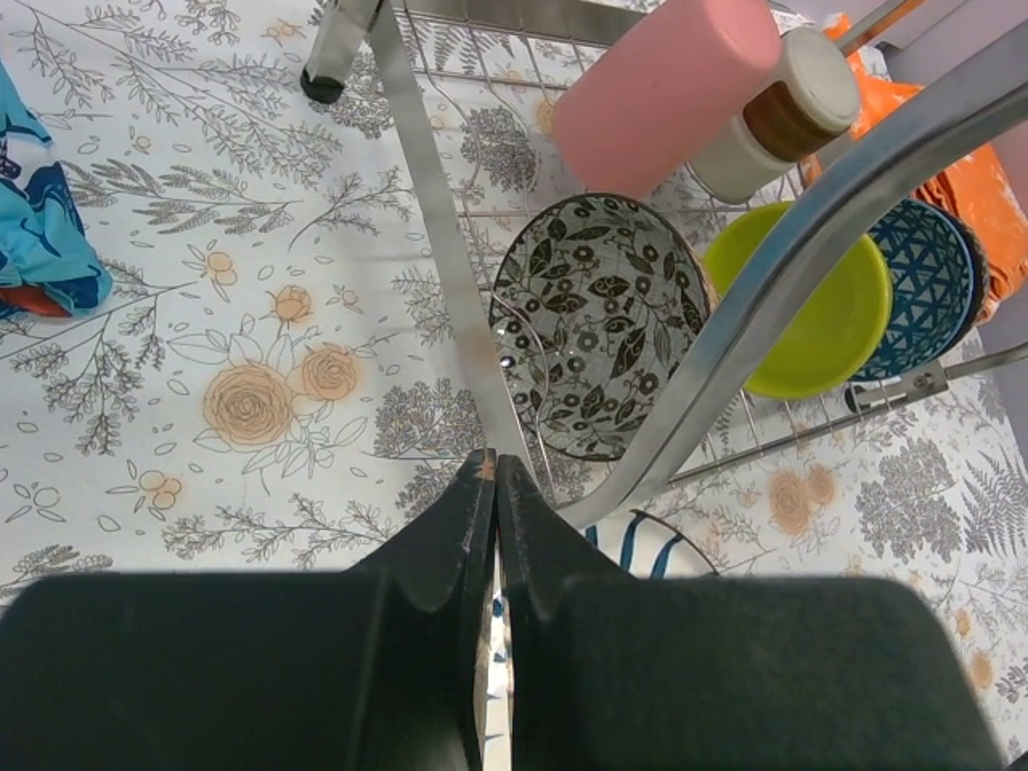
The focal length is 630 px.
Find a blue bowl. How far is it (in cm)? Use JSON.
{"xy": [926, 252], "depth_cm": 36.8}
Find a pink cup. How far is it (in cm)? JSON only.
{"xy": [672, 81], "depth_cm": 30.3}
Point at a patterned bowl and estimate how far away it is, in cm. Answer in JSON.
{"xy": [601, 297], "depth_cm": 32.2}
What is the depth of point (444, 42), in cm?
40.6
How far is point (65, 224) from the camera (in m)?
0.24
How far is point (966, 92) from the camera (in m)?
0.10
